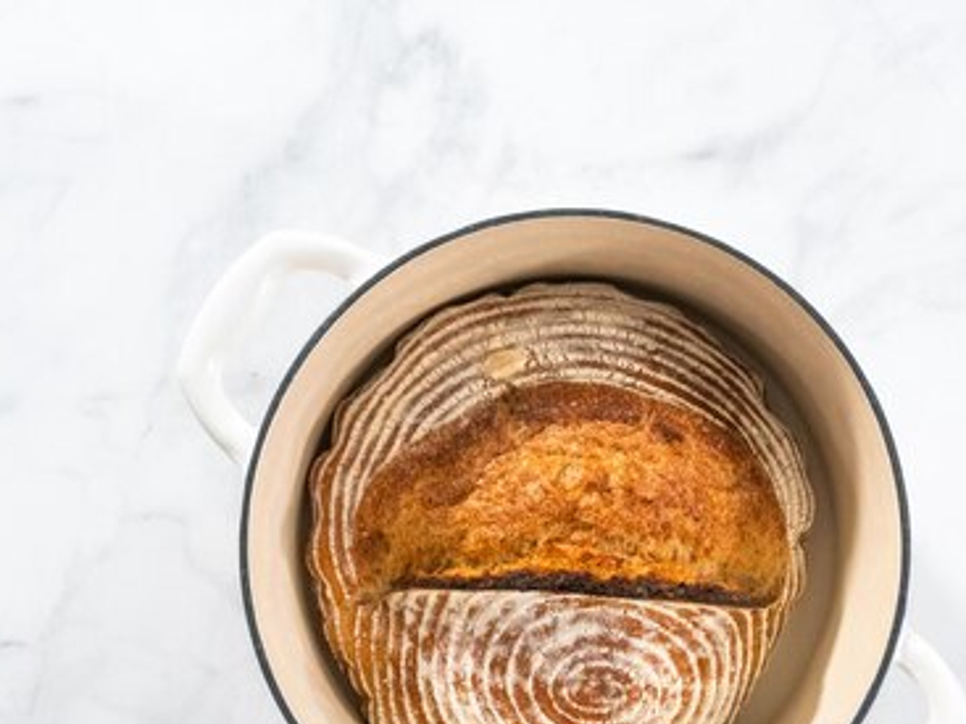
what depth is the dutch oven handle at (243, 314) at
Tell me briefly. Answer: The depth is 1072 millimeters.
